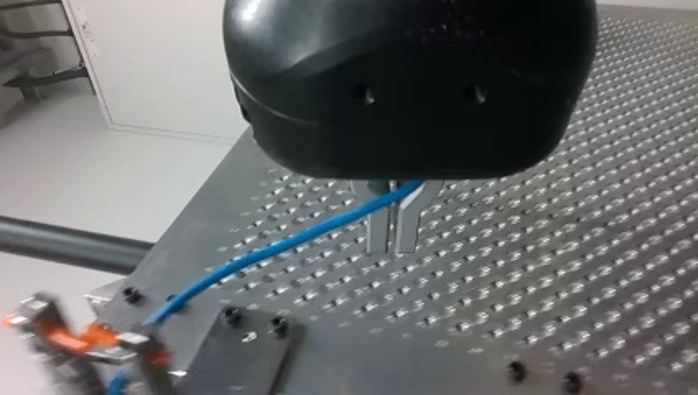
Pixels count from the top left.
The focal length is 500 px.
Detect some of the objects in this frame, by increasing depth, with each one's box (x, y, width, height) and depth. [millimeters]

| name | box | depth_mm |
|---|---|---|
| black bolt | [507, 360, 20, 23] | 280 |
| dark metal plate | [176, 309, 124, 86] | 288 |
| black bolt | [270, 316, 18, 23] | 303 |
| black bolt | [221, 306, 21, 22] | 303 |
| black bolt | [122, 286, 21, 18] | 319 |

